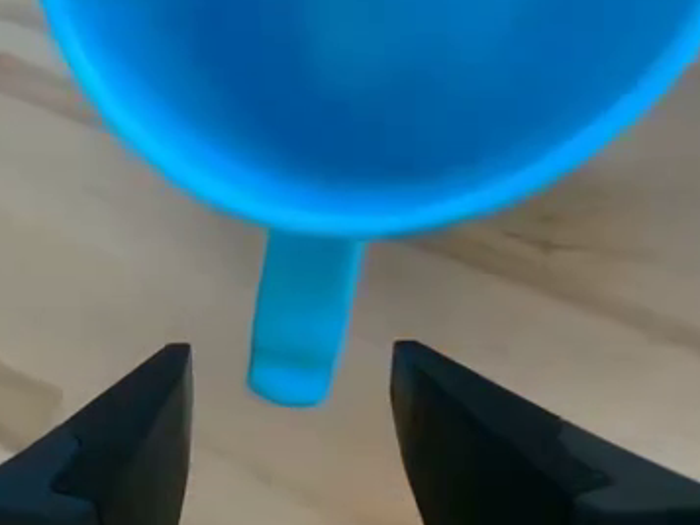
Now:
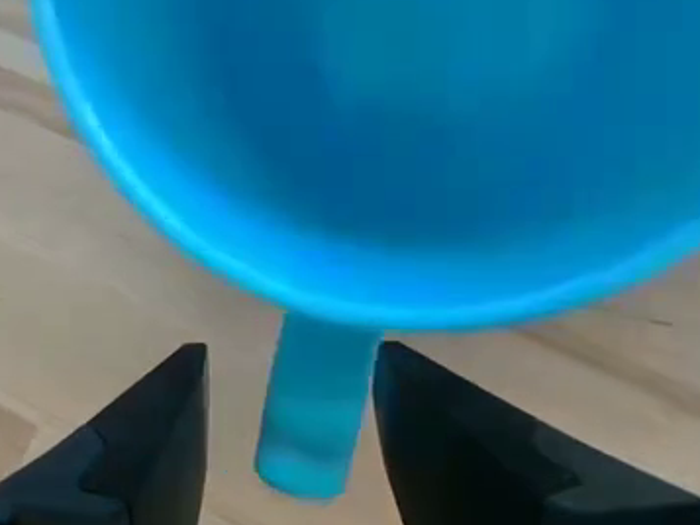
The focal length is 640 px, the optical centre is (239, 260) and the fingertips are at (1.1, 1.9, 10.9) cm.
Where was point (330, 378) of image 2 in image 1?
[313, 292]
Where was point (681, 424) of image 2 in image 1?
[667, 356]
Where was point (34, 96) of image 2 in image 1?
[48, 85]
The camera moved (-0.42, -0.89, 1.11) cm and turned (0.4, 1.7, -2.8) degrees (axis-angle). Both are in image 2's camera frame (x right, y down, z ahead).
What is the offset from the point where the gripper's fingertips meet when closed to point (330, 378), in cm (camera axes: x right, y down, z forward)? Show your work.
In image 1: (313, 292)
Lens distortion: small
With the camera's turn undone = (313, 292) rotated by (-0.4, -1.7, 2.8) degrees = (292, 299)
Shift in y = 299 − 378 = -79 px
Pixels from centre = 299 − 260 = 39 px
Depth = (focal length × move down − pixels from centre × move ahead) ÷ shift = (640 × (-0.89) − 39 × 1.11) ÷ (-79) = (-569.6 − 43.29) ÷ (-79) = -612.89 ÷ (-79) = 7.8 cm
Right of the camera = (x − centre x) × depth ÷ focal length = (330 − 239) × 7.8 ÷ 640 = 1.1 cm
Down from the camera = (y − centre y) × depth ÷ focal length = (378 − 260) × 7.8 ÷ 640 = 1.4 cm
From the fingertips = (right, down, depth) − fingertips = (1.1, 1.4, 7.8) − (1.1, 1.9, 10.9) = (0.0, -0.5, -3.1) cm
Between the fingers? maybe
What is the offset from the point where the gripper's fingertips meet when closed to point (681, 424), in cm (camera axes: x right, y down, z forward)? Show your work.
In image 1: (667, 356)
Lens distortion: small
With the camera's turn undone = (667, 356) rotated by (-0.4, -1.7, 2.8) degrees = (635, 379)
Shift in x = 635 − 681 = -46 px
Pixels from centre = 635 − 239 = 396 px
Depth = (focal length × move right − pixels from centre × move ahead) ÷ shift = (640 × (-0.42) − 396 × 1.11) ÷ (-46) = (-268.8 − 439.56) ÷ (-46) = -708.36 ÷ (-46) = 15.4 cm
Right of the camera ≈ 10.8 cm
Down from the camera ≈ 4.0 cm
From the fingertips = (right, down, depth) − fingertips = (10.8, 4.0, 15.4) − (1.1, 1.9, 10.9) = (9.7, 2.1, 4.5) cm
Between the fingers? no
